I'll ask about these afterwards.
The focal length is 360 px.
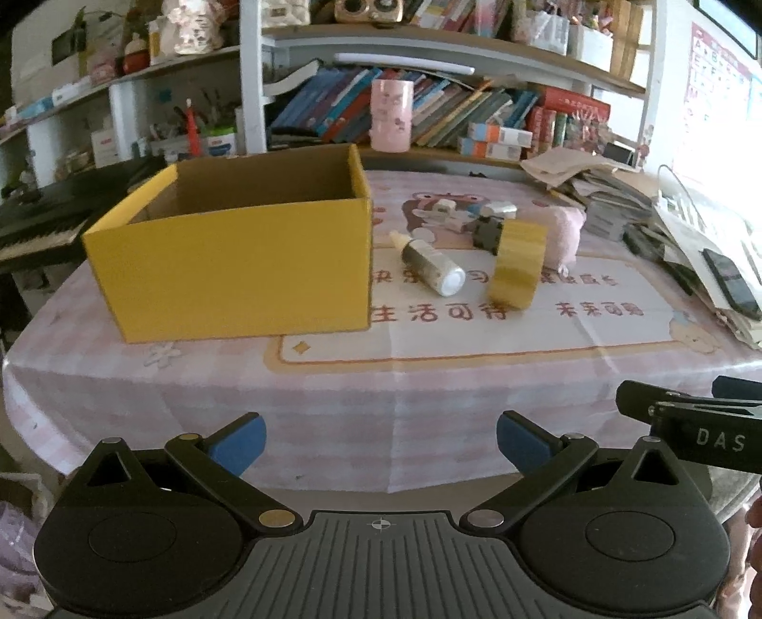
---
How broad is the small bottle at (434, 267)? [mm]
Around 34 millimeters.
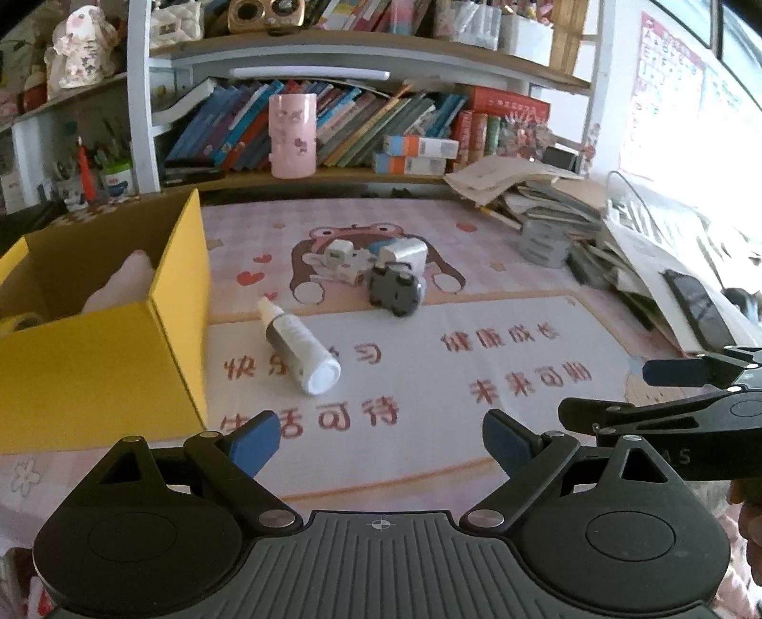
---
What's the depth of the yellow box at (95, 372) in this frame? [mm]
Around 163 millimeters.
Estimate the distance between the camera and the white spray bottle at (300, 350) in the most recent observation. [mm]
Around 267 millimeters.
